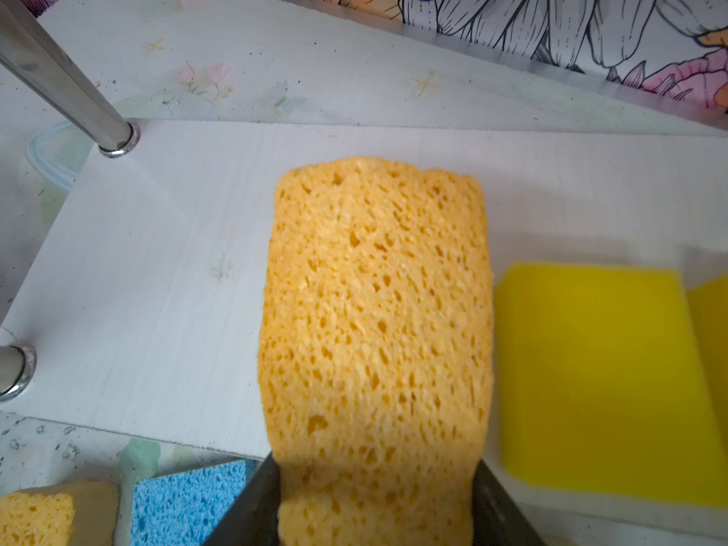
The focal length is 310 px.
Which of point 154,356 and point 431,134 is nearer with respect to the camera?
point 154,356

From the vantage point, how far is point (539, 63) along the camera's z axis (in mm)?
330

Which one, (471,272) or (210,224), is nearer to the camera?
(471,272)

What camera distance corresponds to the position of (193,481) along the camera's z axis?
0.192 m

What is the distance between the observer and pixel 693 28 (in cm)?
25.7

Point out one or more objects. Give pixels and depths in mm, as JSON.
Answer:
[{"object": "bright yellow sponge", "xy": [606, 373], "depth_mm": 116}]

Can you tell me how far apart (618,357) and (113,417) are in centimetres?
24.1

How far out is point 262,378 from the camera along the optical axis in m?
0.083

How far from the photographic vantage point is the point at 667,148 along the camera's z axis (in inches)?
7.19

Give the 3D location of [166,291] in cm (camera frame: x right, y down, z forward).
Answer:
(-11.7, 1.1, 18.5)

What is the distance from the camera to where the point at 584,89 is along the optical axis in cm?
29.0

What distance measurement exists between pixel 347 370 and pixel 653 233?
19.1 centimetres

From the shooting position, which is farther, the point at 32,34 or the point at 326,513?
the point at 32,34

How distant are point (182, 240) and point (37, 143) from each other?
0.992ft

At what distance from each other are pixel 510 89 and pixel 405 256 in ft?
0.992

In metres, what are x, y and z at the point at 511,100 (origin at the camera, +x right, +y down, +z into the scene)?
(0.141, -0.153, 0.295)

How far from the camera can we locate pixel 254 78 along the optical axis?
1.136ft

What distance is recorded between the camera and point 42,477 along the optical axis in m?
0.218
